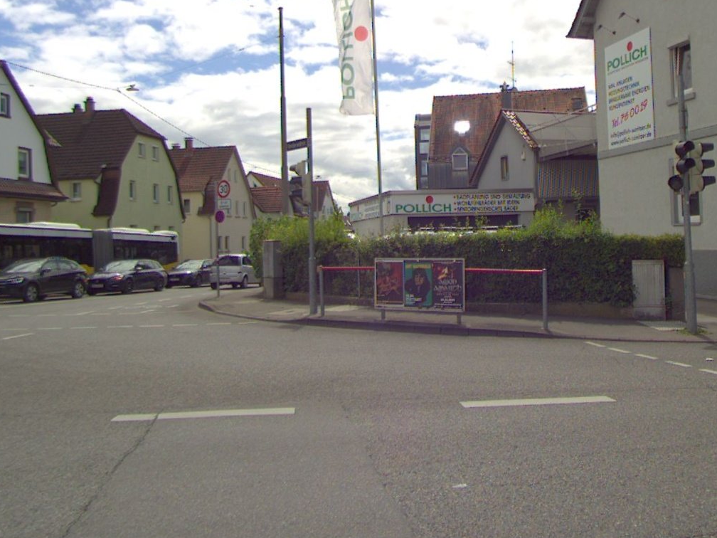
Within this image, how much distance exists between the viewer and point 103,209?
4509 centimetres

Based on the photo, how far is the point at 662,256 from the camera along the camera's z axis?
12.9m

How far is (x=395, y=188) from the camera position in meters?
24.8

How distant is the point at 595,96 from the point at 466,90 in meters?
35.3

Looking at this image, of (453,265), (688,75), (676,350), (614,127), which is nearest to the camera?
(676,350)

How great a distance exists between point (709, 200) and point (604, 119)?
16.8 ft

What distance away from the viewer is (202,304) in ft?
62.1

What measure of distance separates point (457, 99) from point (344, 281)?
134 feet

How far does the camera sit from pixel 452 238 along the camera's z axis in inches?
564

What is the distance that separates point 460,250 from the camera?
14135 millimetres

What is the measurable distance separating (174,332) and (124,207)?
3680cm

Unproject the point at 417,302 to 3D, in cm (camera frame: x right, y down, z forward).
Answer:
(111, 59, 1290)

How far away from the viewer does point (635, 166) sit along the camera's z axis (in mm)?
19522

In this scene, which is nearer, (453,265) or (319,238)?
(453,265)

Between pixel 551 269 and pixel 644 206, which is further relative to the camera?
pixel 644 206

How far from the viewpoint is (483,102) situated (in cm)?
5406

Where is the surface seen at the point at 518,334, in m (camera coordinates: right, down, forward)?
(2.62, 1.01, 11.29)

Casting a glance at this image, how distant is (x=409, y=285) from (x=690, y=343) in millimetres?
4999

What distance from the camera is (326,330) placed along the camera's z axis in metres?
12.2

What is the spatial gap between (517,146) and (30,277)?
1812 cm

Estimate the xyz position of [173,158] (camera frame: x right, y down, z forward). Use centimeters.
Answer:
(-1631, -954, 6351)

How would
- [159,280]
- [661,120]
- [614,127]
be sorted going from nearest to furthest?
1. [661,120]
2. [614,127]
3. [159,280]

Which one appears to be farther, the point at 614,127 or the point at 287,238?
the point at 614,127
